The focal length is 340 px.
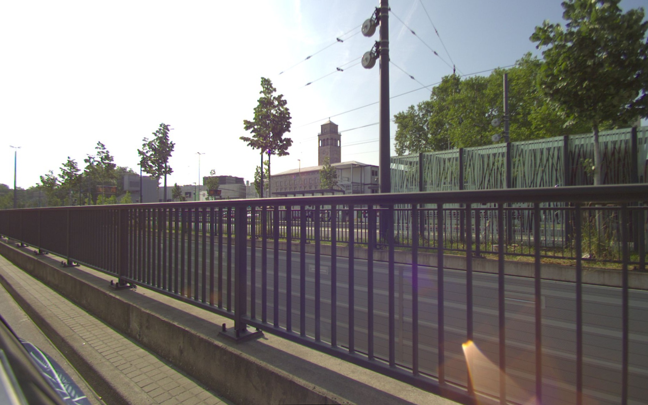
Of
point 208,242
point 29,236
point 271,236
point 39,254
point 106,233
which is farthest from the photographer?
point 208,242

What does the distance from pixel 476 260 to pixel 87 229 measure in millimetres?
6809

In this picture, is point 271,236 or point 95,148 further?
point 95,148

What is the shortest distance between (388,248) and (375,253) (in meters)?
0.79

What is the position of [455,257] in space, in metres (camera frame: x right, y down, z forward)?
(2.82, 1.13, 6.98)

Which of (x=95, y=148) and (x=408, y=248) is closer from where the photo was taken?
(x=408, y=248)

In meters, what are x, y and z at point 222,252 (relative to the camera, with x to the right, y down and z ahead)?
(-3.59, 1.86, 12.52)

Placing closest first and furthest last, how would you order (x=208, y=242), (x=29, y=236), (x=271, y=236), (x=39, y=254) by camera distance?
1. (x=39, y=254)
2. (x=29, y=236)
3. (x=271, y=236)
4. (x=208, y=242)

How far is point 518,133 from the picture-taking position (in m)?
31.1

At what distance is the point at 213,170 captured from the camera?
148 feet

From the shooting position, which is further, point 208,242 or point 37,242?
point 208,242

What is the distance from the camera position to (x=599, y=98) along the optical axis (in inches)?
258

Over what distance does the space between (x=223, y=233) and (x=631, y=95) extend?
1205 centimetres

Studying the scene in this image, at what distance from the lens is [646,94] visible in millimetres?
6290

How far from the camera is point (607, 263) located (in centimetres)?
575

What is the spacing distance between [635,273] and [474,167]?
4.49 meters

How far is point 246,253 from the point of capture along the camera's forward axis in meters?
11.5

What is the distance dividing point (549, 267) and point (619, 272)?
0.91 m

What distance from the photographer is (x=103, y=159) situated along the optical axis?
26.0 metres

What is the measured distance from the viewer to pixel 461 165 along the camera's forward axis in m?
9.47

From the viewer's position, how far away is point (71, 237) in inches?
218

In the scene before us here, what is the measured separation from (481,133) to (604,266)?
38440 mm

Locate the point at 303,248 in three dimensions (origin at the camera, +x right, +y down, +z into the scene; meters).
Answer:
(-0.45, 1.34, 9.85)
